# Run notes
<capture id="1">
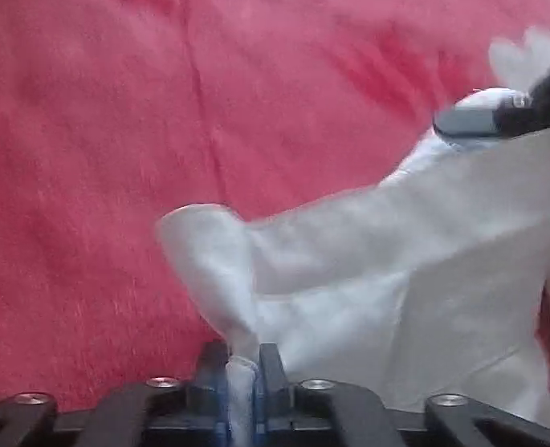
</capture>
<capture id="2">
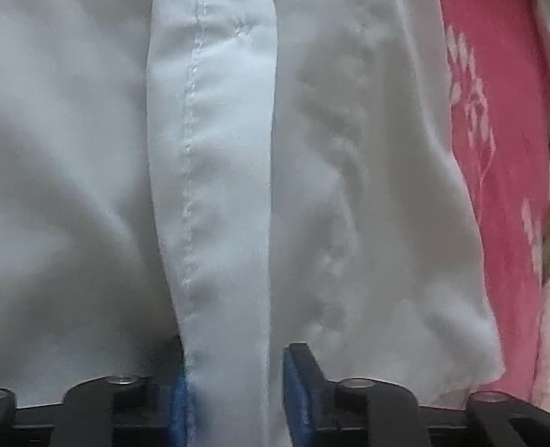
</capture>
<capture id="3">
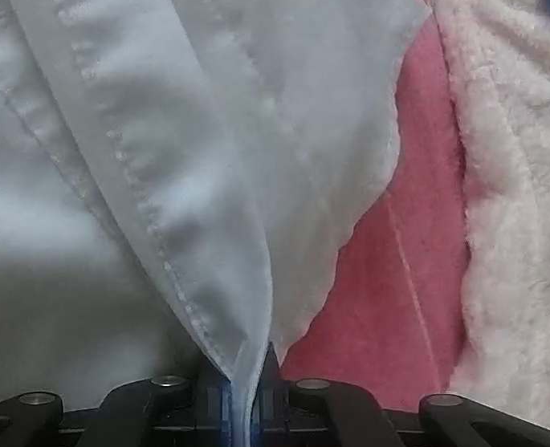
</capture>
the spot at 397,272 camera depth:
244 millimetres
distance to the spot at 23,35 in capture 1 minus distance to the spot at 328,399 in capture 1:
148 millimetres
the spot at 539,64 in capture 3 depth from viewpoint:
312 millimetres
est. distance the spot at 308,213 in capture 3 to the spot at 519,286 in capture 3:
154 millimetres
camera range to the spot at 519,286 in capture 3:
271 millimetres
